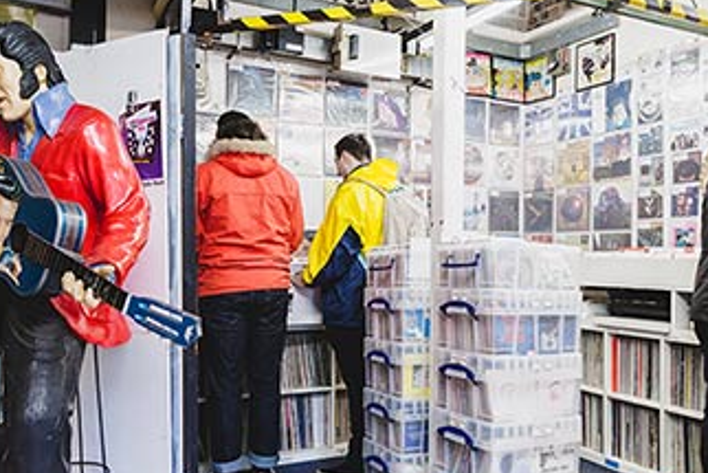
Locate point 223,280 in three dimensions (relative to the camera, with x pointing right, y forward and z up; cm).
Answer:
(-60, 333, -20)

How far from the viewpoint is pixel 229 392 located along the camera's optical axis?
3.36m

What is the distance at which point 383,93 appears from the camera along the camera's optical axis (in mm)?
4639

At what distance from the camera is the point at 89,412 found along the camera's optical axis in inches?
108

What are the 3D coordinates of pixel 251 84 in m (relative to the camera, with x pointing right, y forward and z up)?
(-0.60, 4.20, 0.89)

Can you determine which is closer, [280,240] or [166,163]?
[166,163]

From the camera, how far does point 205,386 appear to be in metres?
3.51

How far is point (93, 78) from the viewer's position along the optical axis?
2.75m

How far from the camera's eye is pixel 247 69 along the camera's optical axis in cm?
419

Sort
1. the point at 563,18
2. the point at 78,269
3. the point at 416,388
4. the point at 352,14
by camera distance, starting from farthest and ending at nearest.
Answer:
the point at 563,18, the point at 416,388, the point at 352,14, the point at 78,269

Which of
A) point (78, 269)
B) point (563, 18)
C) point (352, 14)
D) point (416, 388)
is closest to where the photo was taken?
point (78, 269)

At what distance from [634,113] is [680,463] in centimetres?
231

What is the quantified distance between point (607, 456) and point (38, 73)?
3.43 m

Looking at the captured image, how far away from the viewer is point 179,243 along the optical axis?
2.53m

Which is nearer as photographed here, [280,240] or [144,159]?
[144,159]

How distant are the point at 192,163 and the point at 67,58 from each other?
76 cm

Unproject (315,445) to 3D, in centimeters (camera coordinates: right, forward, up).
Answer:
(-22, 411, -119)

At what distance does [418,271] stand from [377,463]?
904mm

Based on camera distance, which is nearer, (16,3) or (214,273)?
(16,3)

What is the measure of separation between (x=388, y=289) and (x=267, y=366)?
74 centimetres

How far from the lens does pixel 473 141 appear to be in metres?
5.49

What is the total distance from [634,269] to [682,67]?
1.51 meters

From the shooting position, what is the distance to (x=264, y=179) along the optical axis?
11.2ft
